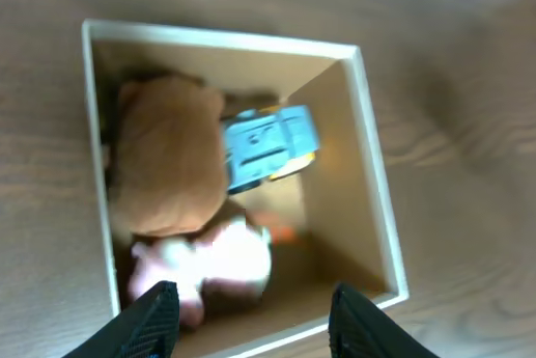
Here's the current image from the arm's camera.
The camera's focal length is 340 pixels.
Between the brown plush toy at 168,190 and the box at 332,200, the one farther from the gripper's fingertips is the box.
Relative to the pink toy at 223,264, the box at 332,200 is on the right in the image.
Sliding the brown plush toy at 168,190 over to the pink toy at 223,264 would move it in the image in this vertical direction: down.
